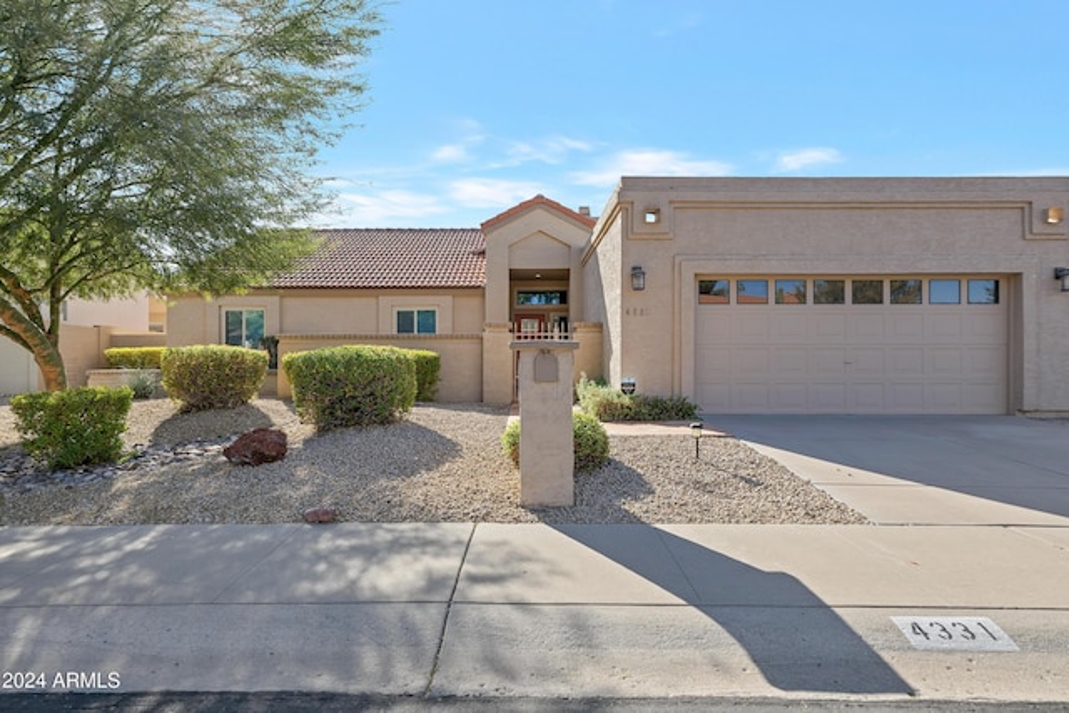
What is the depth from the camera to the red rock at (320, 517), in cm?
567.2
